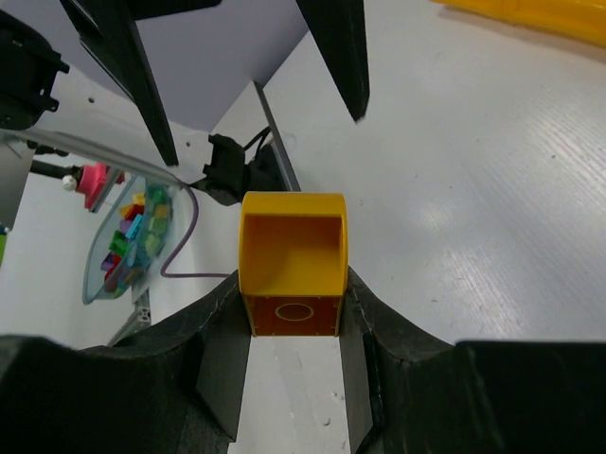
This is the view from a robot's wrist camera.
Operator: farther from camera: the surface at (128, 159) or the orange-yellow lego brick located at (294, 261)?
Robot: The surface at (128, 159)
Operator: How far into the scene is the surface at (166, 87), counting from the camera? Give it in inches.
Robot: 29.4 inches
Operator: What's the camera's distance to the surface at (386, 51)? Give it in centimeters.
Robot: 53.5 centimeters
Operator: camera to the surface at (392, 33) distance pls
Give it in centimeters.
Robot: 53.5 centimeters
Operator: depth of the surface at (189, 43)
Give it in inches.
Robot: 27.3 inches
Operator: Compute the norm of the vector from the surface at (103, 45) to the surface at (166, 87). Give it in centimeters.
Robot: 67.2 centimeters
